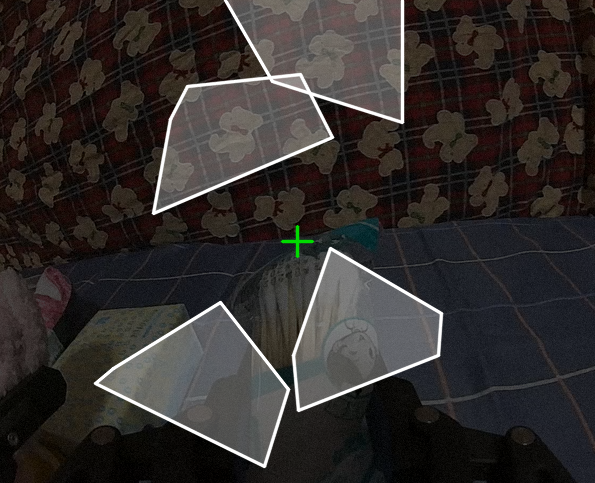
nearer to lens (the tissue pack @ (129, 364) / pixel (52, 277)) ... tissue pack @ (129, 364)
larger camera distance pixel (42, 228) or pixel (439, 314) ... pixel (42, 228)
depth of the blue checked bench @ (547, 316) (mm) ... 217
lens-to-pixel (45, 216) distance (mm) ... 465
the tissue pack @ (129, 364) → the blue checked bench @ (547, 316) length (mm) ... 319
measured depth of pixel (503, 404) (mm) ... 156
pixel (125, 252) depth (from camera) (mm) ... 496
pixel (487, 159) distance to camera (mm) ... 382
